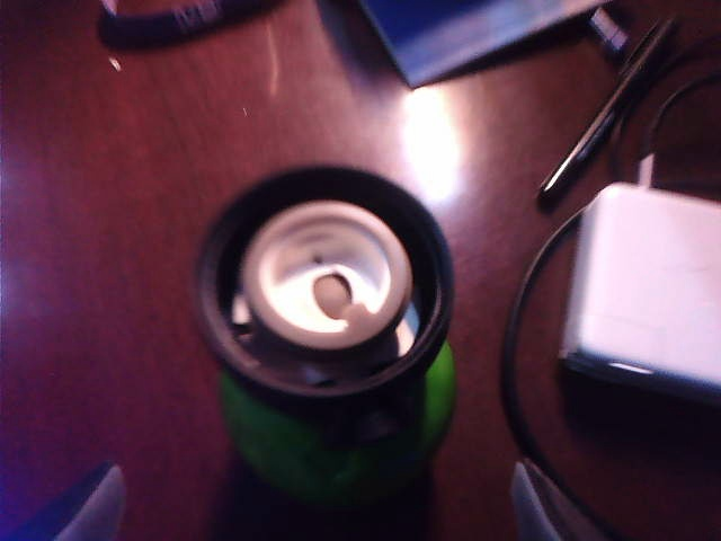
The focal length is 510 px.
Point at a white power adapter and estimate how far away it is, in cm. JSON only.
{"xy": [644, 304], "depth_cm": 20.2}
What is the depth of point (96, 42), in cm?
29.7
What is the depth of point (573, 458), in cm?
20.8
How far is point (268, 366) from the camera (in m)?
0.12
